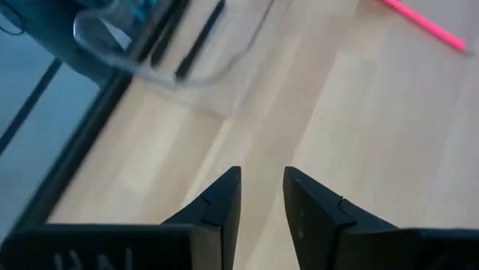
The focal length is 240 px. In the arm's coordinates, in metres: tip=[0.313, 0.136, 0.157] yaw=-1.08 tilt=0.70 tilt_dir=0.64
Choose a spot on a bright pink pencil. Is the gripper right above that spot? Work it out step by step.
Bright pink pencil: at (454, 41)
Where the gripper would land: (271, 205)
Error right in the picture ≈ 0.224 m
Error up in the picture ≈ 0.184 m
Picture right, in the arm's axes = (cos(yaw), sin(yaw)) = (cos(-1.08), sin(-1.08)) = (0.471, -0.882)
Picture up, in the arm's axes = (-sin(yaw), cos(yaw)) = (0.882, 0.471)
Move = error right × picture right + error up × picture up = 0.224 × (0.471, -0.882) + 0.184 × (0.882, 0.471) = (0.268, -0.111) m
Target = tip + move = (0.313, 0.136) + (0.268, -0.111) = (0.581, 0.025) m
Length of the move = √(0.268² + (-0.111)²) = 0.290 m
Lined up (within 0.02 m)? 0.290 ≥ 0.02, so no
